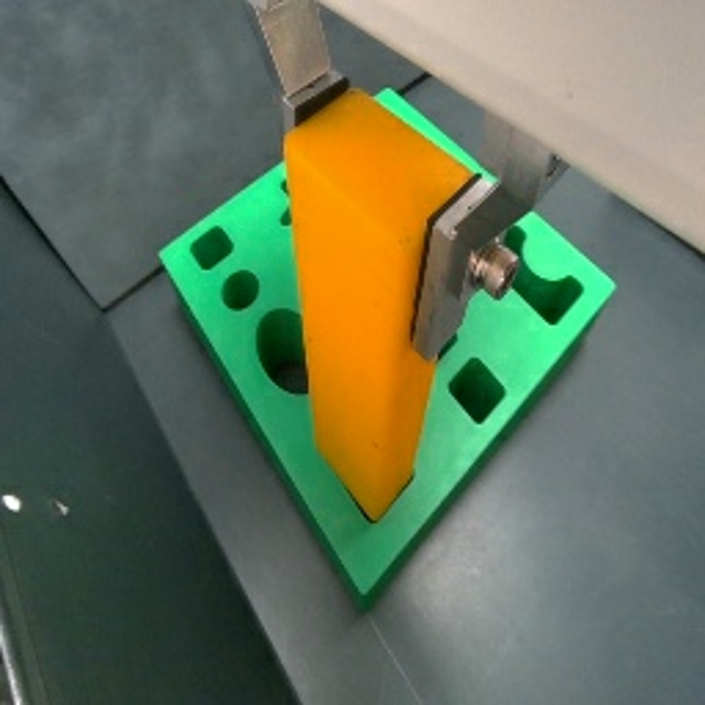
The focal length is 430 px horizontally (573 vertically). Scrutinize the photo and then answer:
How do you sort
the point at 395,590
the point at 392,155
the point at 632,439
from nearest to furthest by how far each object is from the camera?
the point at 392,155 < the point at 395,590 < the point at 632,439

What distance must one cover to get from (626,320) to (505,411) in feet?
0.52

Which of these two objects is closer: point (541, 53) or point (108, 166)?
point (541, 53)

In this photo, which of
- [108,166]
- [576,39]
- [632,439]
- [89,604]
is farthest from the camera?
[108,166]

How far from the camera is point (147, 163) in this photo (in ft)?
1.19

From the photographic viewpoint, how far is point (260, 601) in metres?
0.26

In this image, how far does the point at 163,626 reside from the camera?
0.618 feet

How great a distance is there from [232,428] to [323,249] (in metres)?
0.20

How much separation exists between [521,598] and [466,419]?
0.09m

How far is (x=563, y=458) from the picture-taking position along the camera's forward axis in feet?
0.96

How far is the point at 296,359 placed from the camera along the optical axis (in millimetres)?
331

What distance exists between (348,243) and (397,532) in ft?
0.48

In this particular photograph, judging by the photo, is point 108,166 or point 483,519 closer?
point 483,519

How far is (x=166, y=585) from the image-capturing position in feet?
0.69

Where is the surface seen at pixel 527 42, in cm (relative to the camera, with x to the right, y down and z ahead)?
(2.8, -3.6, 6.6)

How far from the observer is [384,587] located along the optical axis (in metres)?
0.26

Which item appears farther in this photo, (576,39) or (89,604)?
(89,604)

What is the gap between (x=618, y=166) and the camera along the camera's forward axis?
0.211 feet

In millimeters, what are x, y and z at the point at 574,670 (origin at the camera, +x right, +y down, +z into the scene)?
(131, 135, 243)

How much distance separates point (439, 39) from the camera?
0.08 meters

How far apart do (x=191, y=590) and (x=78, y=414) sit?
0.310ft

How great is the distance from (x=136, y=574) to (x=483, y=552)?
0.20 meters

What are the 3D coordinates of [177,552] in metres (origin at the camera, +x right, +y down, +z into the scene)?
(-0.091, 0.081, 0.235)
